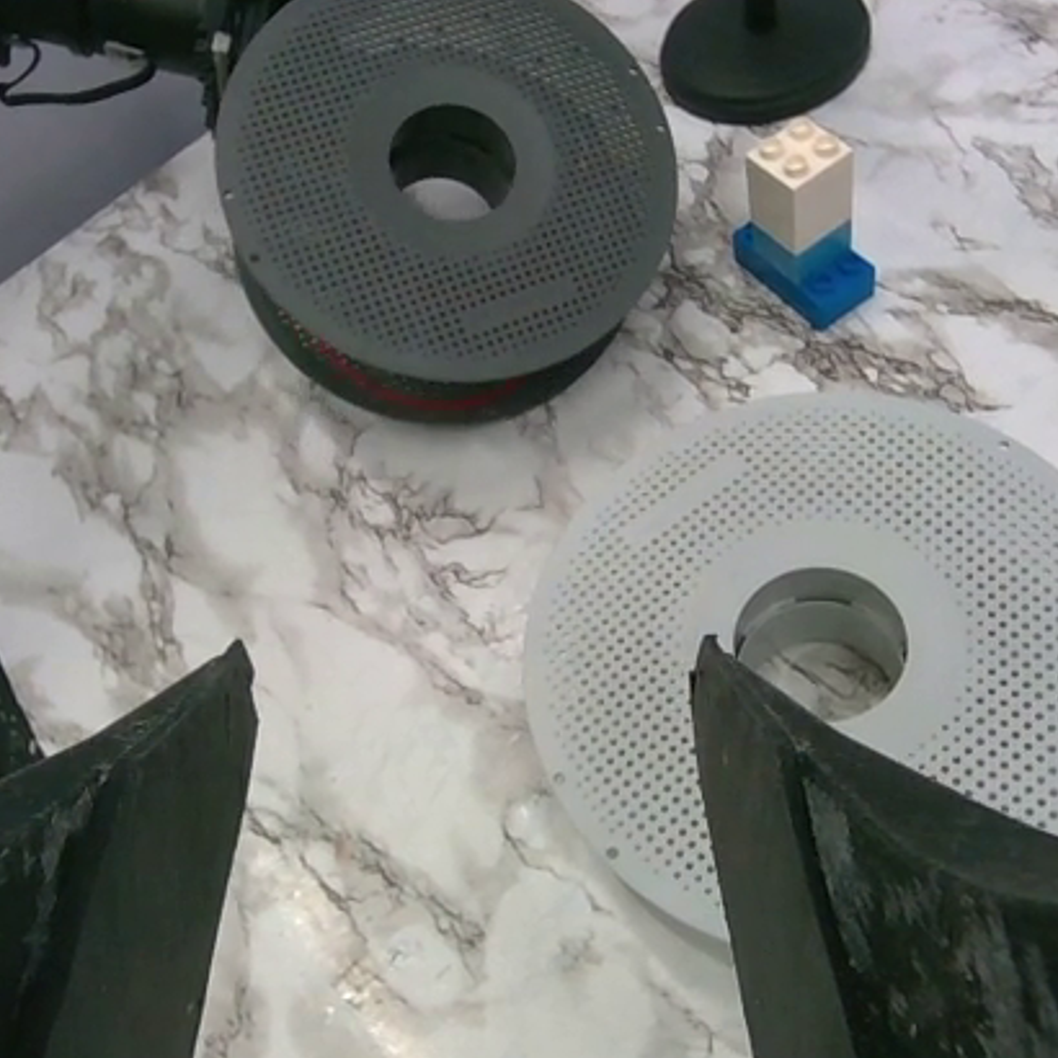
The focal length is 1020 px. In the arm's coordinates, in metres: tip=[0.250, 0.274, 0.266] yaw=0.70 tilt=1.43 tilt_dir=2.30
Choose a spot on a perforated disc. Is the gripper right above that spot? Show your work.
Perforated disc: at (411, 73)
Where the gripper would land: (671, 966)
Error right in the picture ≈ -0.065 m
Error up in the picture ≈ 0.348 m
Picture right, in the arm's axes = (cos(yaw), sin(yaw)) = (cos(0.70), sin(0.70)) = (0.765, 0.644)
Picture up, in the arm's axes = (-sin(yaw), cos(yaw)) = (-0.644, 0.765)
Move = error right × picture right + error up × picture up = -0.065 × (0.765, 0.644) + 0.348 × (-0.644, 0.765) = (-0.274, 0.224) m
Goal = tip + move = (0.250, 0.274) + (-0.274, 0.224) = (-0.024, 0.498) m
Distance to move = √((-0.274)² + 0.224²) = 0.354 m
Lined up (within 0.02 m)? 0.354 ≥ 0.02, so no
